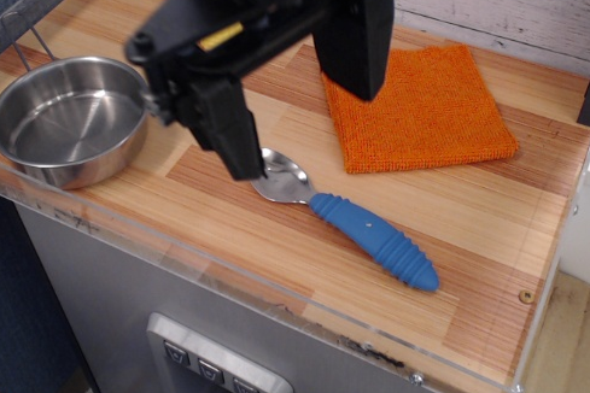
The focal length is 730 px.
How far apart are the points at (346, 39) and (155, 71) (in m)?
0.078
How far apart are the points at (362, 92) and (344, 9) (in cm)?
3.7
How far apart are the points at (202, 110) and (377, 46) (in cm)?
7.1
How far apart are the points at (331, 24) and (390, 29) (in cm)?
2.2
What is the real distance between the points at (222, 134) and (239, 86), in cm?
1.7
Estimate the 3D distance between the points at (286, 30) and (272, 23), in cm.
0.5
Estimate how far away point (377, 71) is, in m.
0.262
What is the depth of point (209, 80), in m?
0.213
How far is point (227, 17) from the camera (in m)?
0.209
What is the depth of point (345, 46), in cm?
26.3
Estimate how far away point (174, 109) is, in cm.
21.9
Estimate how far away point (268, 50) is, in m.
0.233
